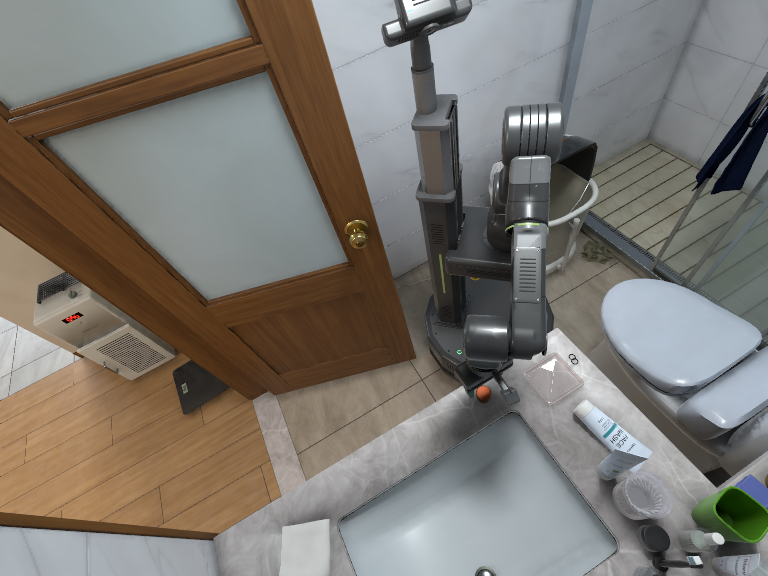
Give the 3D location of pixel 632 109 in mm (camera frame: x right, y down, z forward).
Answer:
(1409, -1012, 2175)

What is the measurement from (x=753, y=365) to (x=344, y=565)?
1279 millimetres

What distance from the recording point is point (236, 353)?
1554 millimetres

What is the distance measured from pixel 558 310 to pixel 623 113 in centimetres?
122.2

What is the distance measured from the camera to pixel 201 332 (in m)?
1.397

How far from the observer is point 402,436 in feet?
2.908

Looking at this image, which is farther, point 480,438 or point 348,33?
point 348,33

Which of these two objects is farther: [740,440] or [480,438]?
[740,440]

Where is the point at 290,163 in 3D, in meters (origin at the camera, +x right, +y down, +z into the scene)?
(-0.230, -0.306, 0.944)

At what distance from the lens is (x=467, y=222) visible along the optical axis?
4.302ft

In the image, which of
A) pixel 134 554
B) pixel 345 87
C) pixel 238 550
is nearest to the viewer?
pixel 134 554

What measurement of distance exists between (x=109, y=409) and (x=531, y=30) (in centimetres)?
273.1

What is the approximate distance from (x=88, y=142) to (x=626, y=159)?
2686 millimetres

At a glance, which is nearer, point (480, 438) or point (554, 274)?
point (480, 438)

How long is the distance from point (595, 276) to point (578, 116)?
838 mm

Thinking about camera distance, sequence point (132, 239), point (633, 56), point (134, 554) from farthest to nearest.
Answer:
1. point (633, 56)
2. point (132, 239)
3. point (134, 554)

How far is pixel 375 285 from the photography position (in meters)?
1.370

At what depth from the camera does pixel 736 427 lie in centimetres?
115.8

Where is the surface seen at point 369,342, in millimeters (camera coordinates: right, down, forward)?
(-65, 242, 1706)

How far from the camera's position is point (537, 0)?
4.723 ft

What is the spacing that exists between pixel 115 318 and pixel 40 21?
4.981 feet

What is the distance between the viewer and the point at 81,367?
2.292 m

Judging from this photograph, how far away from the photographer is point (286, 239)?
1139 mm
